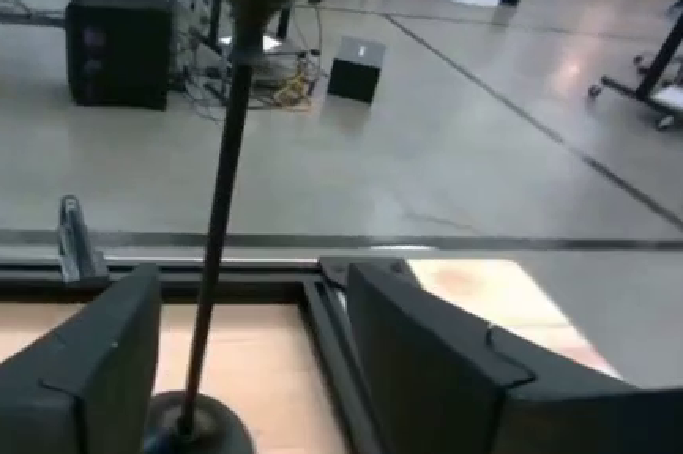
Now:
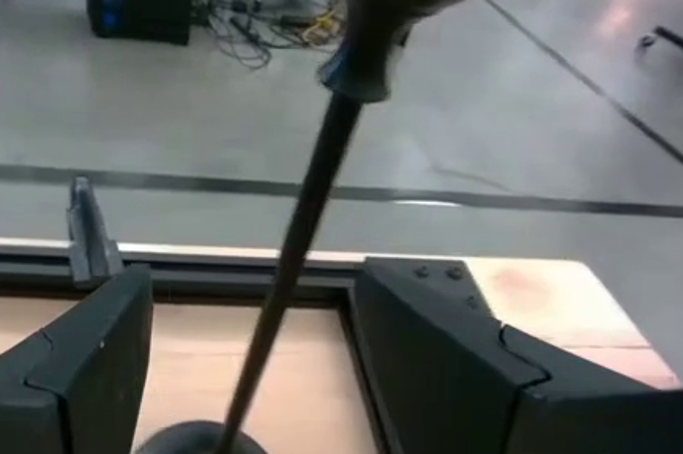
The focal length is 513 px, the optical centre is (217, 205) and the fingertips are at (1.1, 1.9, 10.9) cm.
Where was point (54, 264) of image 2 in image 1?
[46, 271]
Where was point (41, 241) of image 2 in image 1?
[32, 255]
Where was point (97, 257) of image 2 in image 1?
[86, 264]
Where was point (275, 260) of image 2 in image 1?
[243, 263]
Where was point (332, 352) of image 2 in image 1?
[293, 338]
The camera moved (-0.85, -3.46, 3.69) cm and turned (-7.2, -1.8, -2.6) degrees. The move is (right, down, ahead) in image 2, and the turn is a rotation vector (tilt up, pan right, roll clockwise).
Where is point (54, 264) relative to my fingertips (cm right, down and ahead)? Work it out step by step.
In image 1: (46, 271)
Lens distortion: small
Without the rotation = (46, 271) rotated by (7.2, 1.8, 2.6) degrees = (64, 199)
Parallax in y = 199 - 264 = -65 px
Pixels from centre = 199 - 205 = -6 px
Depth = (focal length * move down - pixels from centre * move ahead) / parallax = (513 * (-3.46) - (-6) * 3.69) / (-65) = (-1774.98 - (-22.14)) / (-65) = -1752.84 / (-65) = 27.0 cm
Right of the camera = (x - centre x) * depth / focal length = (54 - 217) * 27.0 / 513 = -8.6 cm
Down from the camera = (y - centre y) * depth / focal length = (264 - 205) * 27.0 / 513 = 3.1 cm
Offset = (right, down, depth) - fingertips = (-8.6, 3.1, 27.0) - (1.1, 1.9, 10.9) = (-9.7, 1.2, 16.1) cm
Between the fingers? no
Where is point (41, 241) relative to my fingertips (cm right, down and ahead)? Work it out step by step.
In image 1: (32, 255)
Lens distortion: small
Without the rotation = (32, 255) rotated by (7.2, 1.8, 2.6) degrees = (50, 182)
Parallax in y = 182 - 241 = -59 px
Pixels from centre = 182 - 205 = -23 px
Depth = (focal length * move down - pixels from centre * move ahead) / parallax = (513 * (-3.46) - (-23) * 3.69) / (-59) = (-1774.98 - (-84.87)) / (-59) = -1690.11 / (-59) = 28.6 cm
Right of the camera = (x - centre x) * depth / focal length = (41 - 217) * 28.6 / 513 = -9.8 cm
Down from the camera = (y - centre y) * depth / focal length = (241 - 205) * 28.6 / 513 = 2.0 cm
Offset = (right, down, depth) - fingertips = (-9.8, 2.0, 28.6) - (1.1, 1.9, 10.9) = (-10.9, 0.1, 17.7) cm
Between the fingers? no
